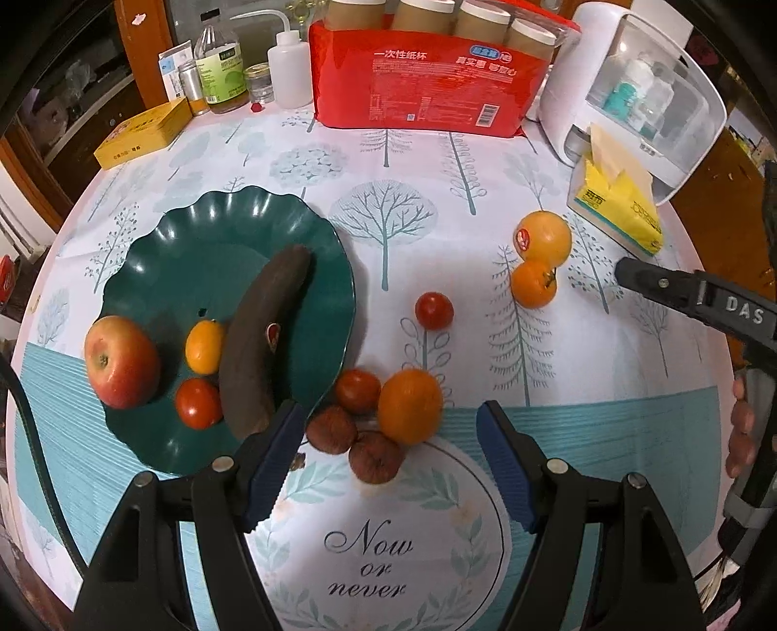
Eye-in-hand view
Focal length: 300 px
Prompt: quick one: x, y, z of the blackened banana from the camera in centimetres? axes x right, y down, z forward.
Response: (-7.7, 0.7, 17.5)

